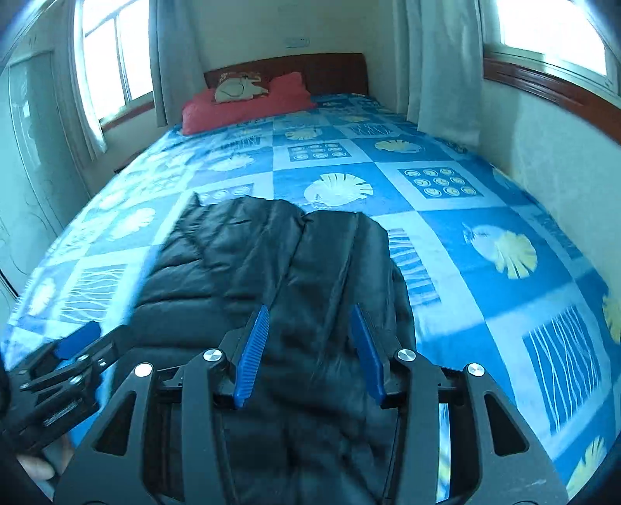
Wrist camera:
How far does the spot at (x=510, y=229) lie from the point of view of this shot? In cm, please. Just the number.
31.5

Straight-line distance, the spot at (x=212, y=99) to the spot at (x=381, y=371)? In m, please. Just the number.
1.562

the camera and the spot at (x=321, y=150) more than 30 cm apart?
yes

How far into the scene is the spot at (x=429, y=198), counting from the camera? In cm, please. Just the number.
40.5

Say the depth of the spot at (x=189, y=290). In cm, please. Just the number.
17.7

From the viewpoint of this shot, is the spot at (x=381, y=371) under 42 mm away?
no

